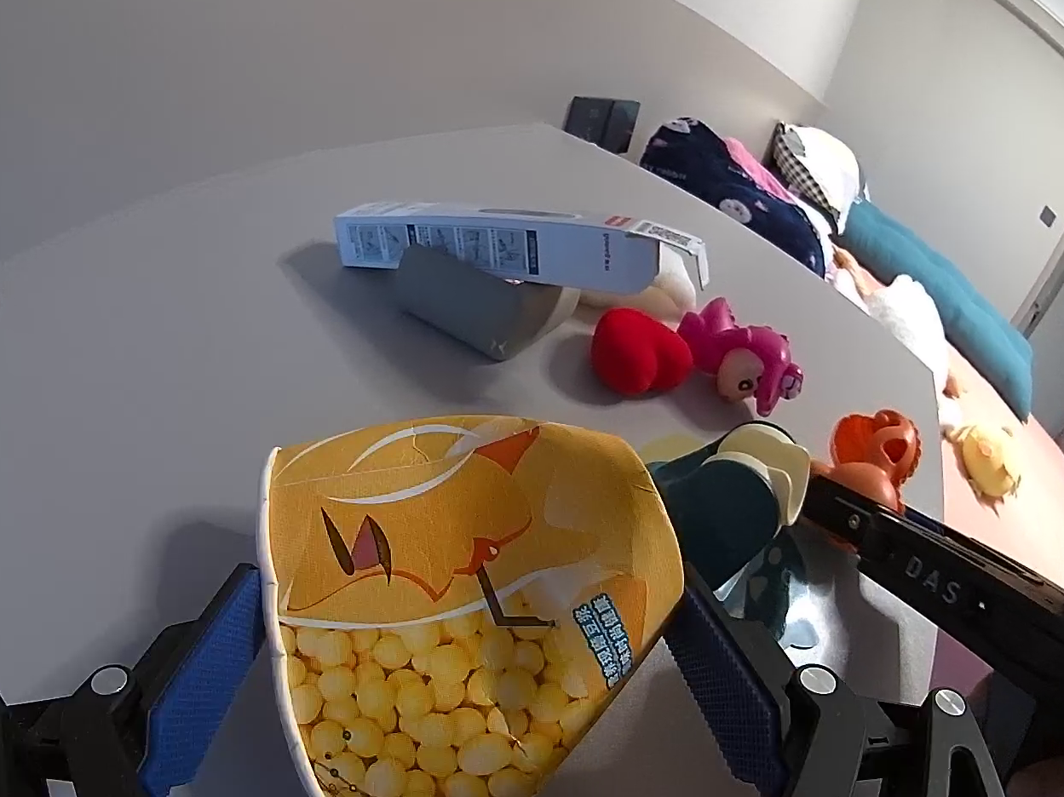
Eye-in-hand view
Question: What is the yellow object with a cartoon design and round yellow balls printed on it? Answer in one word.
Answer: Cup

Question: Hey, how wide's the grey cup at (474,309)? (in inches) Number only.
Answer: 1.2

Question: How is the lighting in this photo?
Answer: The lighting is soft and fairly dim on the table, with gentle shadows and a brighter area in the background.

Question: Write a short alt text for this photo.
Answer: A gripper is positioned around a yellow printed item on a pale table, with small toys and a white box behind it.

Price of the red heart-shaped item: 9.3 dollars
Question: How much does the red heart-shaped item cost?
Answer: The red heart-shaped item costs 9.3 dollars.

